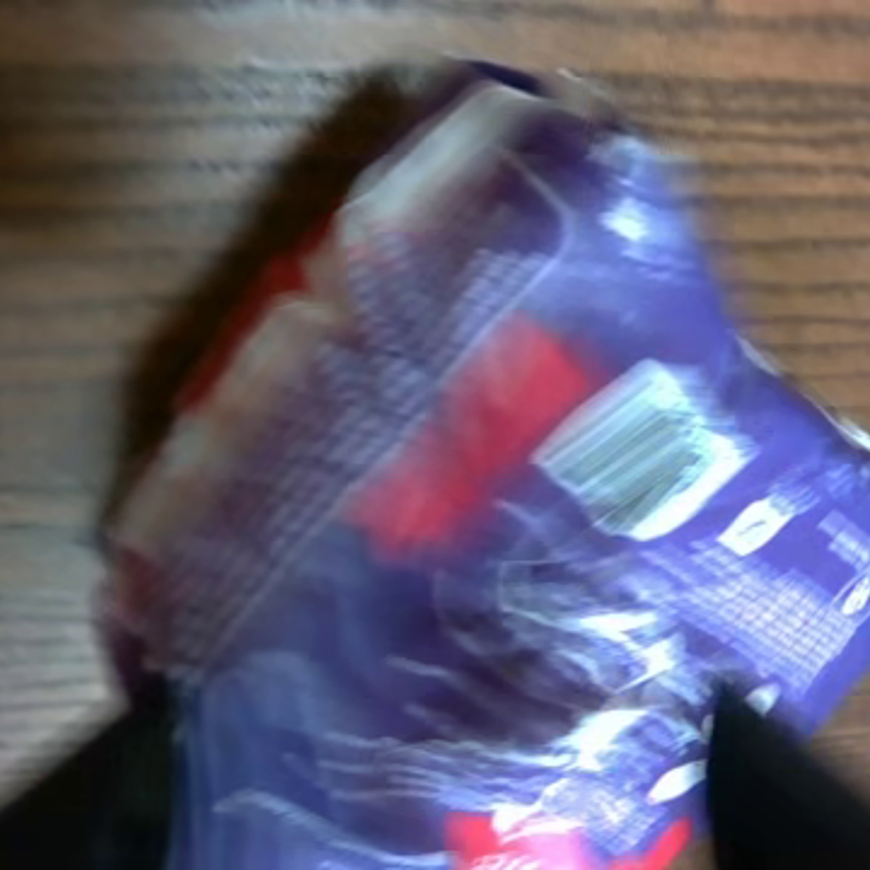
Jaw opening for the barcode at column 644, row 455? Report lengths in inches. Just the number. 0.9
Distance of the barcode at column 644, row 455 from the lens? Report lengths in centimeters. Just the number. 10.1
